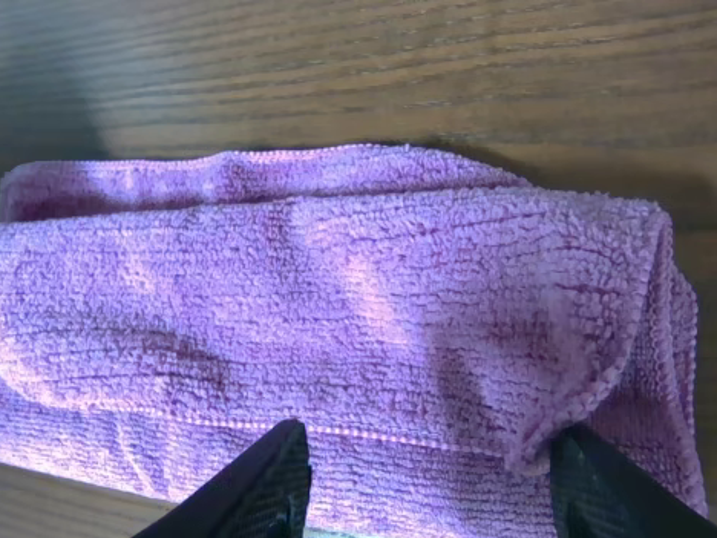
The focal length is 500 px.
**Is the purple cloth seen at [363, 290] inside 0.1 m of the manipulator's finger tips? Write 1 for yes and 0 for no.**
1

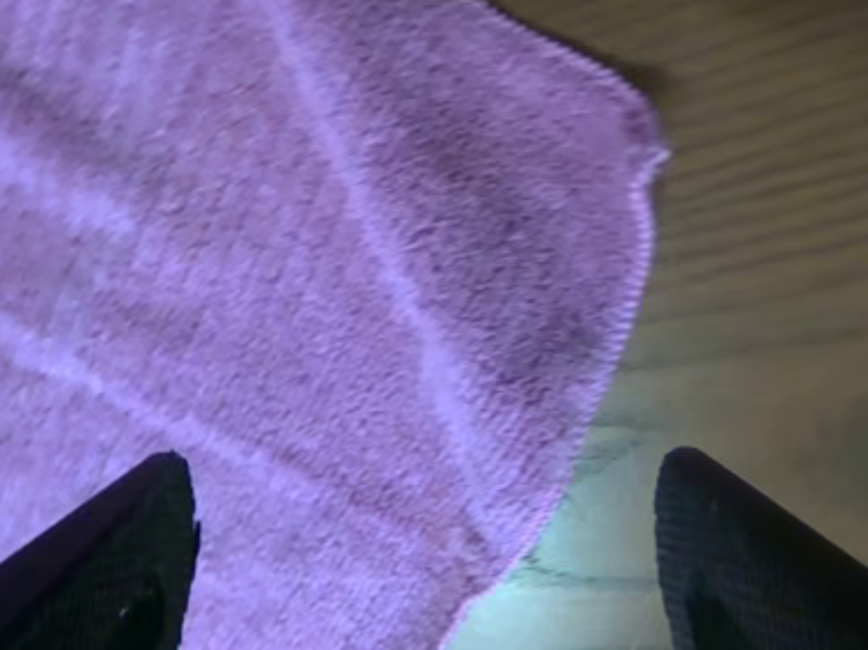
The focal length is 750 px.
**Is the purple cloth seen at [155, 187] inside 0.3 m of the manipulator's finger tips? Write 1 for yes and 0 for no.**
1

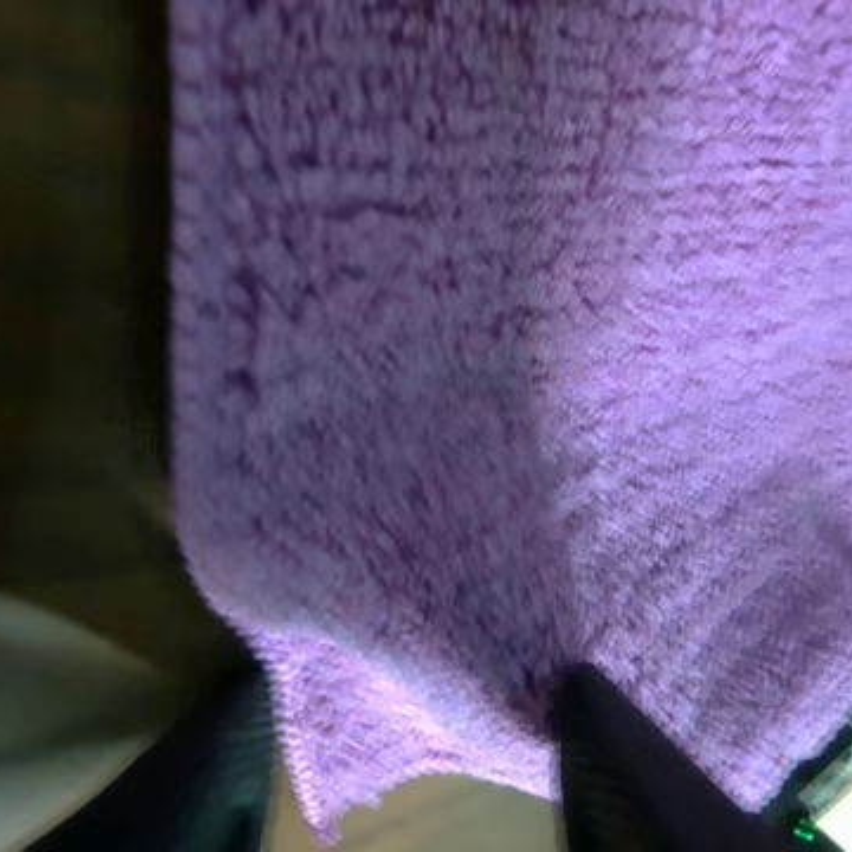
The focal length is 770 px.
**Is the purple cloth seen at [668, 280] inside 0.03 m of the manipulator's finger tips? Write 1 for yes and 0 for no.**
0

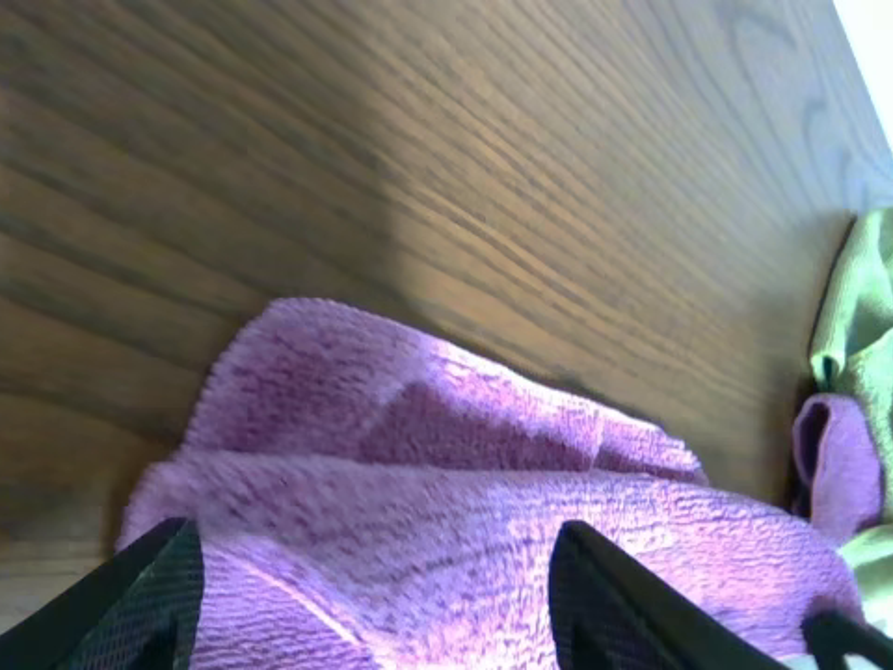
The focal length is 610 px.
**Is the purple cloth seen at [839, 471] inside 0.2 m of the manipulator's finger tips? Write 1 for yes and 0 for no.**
0

